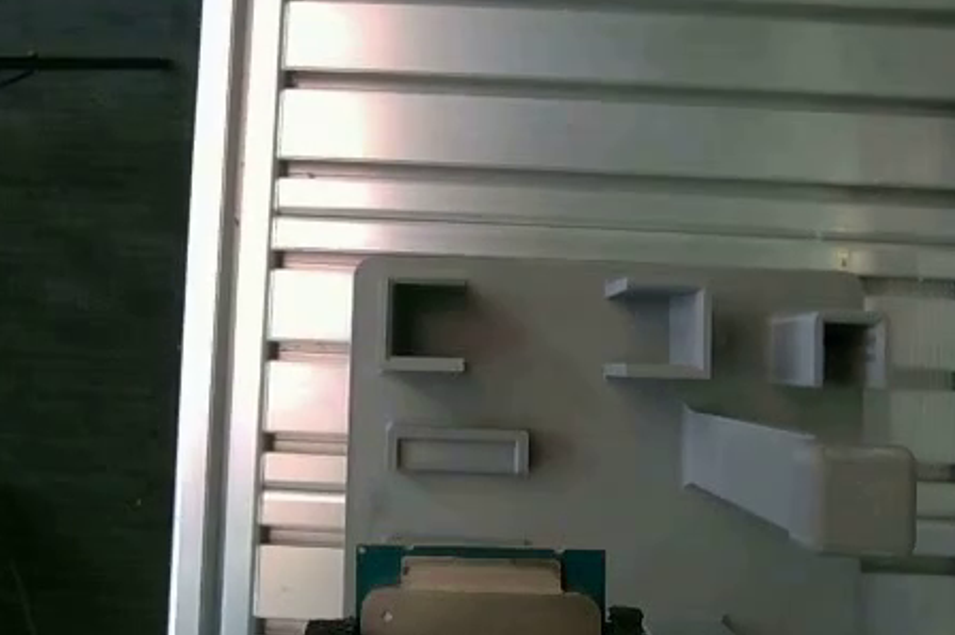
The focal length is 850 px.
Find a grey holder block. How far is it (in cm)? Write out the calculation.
Location: (836, 497)
Endpoints: (788, 532), (807, 436)
Span in pixels = √((807 − 788)² + (532 − 436)²) = 98 px
Real span ≈ 2.7 cm
Distance from the camera = focal length × real span / span in pixels = 850 × 2.7 / 98 = 23.4 cm
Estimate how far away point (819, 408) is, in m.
0.36
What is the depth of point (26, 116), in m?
1.26
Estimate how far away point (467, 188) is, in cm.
37.1
